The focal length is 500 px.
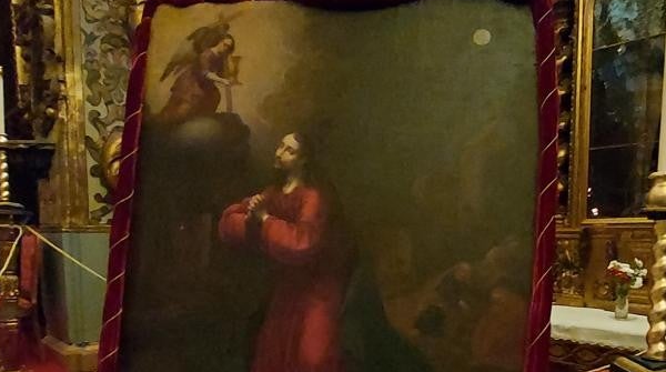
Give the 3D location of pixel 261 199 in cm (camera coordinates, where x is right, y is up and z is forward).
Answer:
(-26, -6, 217)

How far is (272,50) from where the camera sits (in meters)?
2.22

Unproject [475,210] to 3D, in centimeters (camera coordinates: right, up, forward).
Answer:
(55, -9, 181)

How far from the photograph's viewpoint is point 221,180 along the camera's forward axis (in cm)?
225

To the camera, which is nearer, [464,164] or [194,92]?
[464,164]

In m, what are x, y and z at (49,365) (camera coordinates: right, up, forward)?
(-2.27, -1.52, 4.77)

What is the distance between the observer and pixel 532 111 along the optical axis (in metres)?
1.75

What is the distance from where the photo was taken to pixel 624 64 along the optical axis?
13.2ft

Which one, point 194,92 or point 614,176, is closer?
point 194,92

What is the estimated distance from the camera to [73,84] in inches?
185

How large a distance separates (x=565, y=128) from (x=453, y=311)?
3.44 meters

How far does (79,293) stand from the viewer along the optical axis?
4.66 meters

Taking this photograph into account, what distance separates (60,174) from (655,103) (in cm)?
508

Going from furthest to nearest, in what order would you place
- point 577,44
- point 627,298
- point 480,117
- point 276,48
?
point 577,44
point 627,298
point 276,48
point 480,117

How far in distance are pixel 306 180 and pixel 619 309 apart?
114 inches

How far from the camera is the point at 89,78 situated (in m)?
4.77

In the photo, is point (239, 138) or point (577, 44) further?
point (577, 44)

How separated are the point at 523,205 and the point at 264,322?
115 centimetres

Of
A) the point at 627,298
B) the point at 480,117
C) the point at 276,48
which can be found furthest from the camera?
the point at 627,298

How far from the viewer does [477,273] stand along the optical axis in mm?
1782

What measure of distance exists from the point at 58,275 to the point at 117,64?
6.15ft

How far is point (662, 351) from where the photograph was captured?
1151 millimetres

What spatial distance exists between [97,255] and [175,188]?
2.76m
